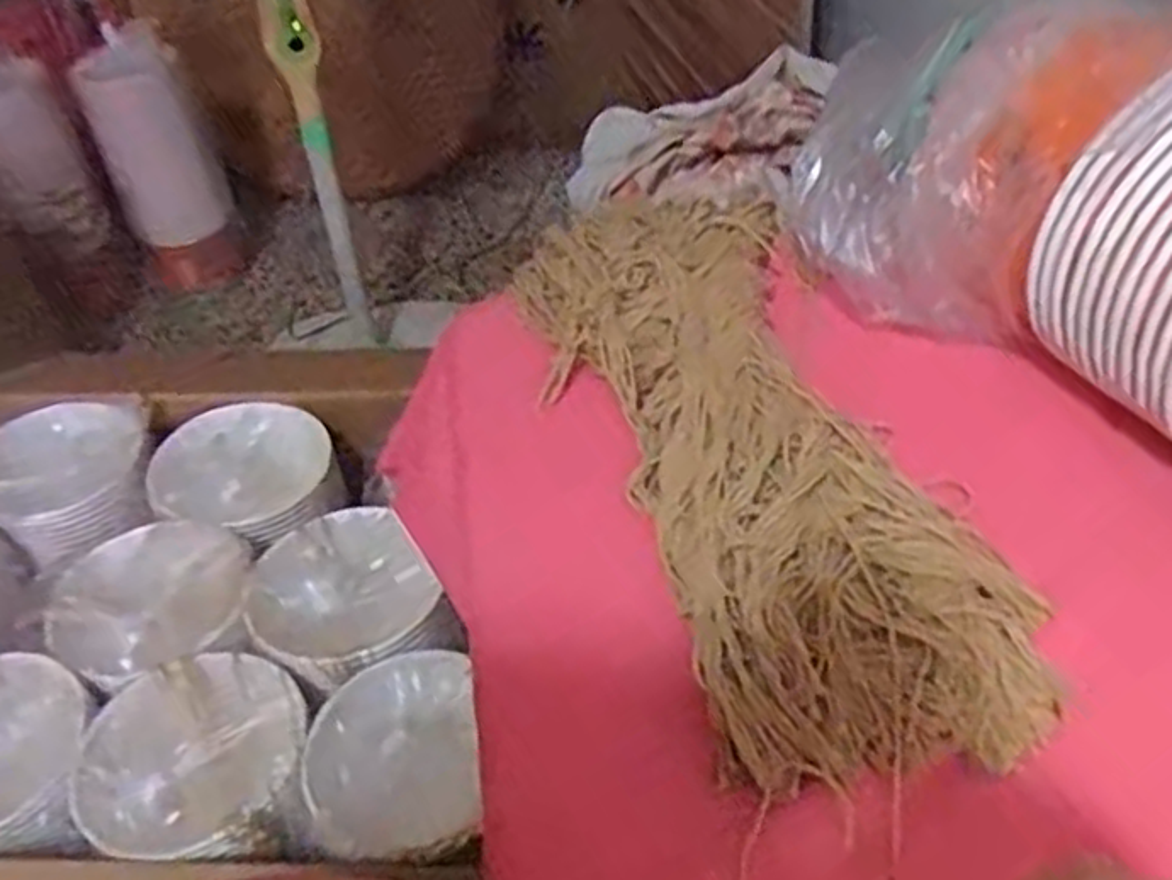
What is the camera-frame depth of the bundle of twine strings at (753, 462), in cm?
51.3
